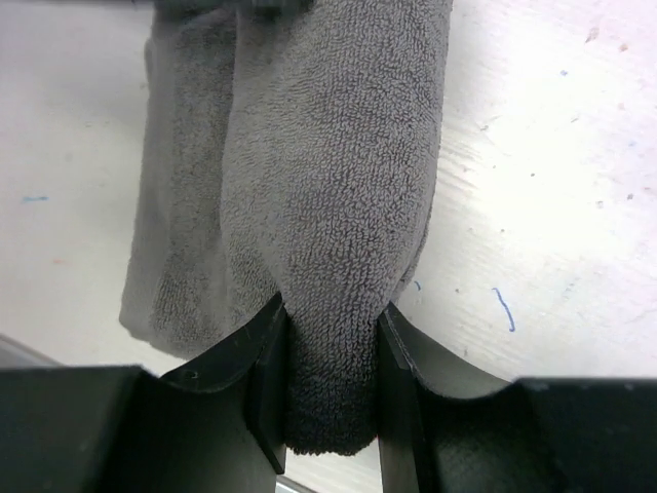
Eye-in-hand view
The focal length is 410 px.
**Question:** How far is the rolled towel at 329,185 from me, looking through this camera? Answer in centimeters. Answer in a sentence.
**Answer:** The camera is separated from the rolled towel at 329,185 by 11.9 centimeters.

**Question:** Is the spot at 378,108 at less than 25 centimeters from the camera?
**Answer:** yes

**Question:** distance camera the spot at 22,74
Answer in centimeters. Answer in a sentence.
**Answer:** Judging by eye, the spot at 22,74 is 21.4 centimeters from the camera.

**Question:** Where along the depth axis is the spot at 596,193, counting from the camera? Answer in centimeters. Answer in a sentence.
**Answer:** The estimated depth of the spot at 596,193 from the camera is 19.0 centimeters.

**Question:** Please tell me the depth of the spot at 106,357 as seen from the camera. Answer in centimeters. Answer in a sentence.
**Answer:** The spot at 106,357 is at a depth of 22.5 centimeters.

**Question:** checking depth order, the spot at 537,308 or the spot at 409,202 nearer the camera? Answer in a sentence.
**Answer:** Of the two, the spot at 537,308 and the spot at 409,202, the one nearest the camera is the spot at 409,202.

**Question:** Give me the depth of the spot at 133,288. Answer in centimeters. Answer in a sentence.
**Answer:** The camera is separated from the spot at 133,288 by 19.3 centimeters.

